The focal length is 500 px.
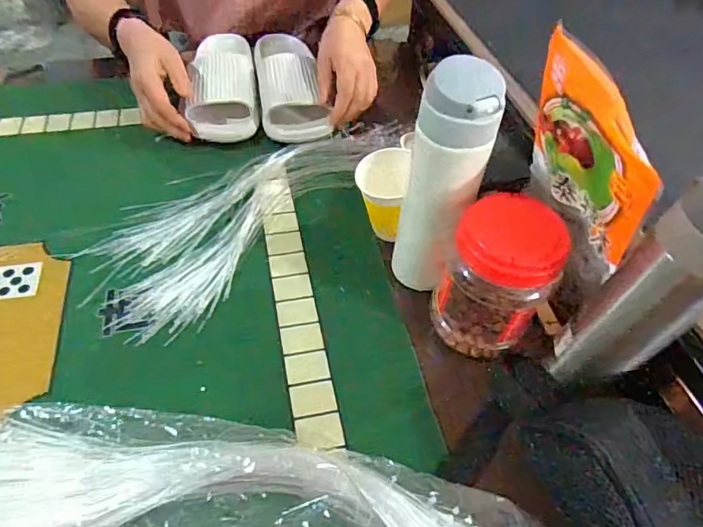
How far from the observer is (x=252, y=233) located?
1.808 feet

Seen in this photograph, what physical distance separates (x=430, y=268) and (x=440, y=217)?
0.067 meters

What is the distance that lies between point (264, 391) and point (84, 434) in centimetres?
14.6

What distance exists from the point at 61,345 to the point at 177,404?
5.32 inches

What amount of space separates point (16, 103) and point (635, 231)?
2.885 feet

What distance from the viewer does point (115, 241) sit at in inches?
21.01

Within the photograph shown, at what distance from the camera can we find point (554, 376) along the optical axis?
0.443 meters

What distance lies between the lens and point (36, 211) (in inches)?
22.47

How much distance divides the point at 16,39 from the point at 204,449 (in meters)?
2.209

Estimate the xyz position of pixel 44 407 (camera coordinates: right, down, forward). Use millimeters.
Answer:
(-257, 120, 414)

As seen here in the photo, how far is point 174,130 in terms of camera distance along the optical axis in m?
0.627

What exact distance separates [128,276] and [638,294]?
456mm

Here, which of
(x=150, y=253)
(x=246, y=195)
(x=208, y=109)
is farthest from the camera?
(x=208, y=109)

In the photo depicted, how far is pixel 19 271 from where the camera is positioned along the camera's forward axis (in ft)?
1.678

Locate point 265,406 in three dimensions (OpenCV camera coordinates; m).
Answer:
(-0.074, 0.123, 0.429)

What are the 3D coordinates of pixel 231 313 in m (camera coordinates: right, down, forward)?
(-0.118, 0.050, 0.490)

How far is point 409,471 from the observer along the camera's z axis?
379 millimetres

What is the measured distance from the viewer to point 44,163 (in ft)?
2.002

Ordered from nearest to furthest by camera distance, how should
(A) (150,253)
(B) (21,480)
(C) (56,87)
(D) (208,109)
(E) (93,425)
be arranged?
(B) (21,480), (E) (93,425), (A) (150,253), (D) (208,109), (C) (56,87)

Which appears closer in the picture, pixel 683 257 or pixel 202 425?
pixel 683 257

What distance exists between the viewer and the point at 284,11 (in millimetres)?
797

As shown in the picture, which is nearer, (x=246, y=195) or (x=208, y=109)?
(x=246, y=195)
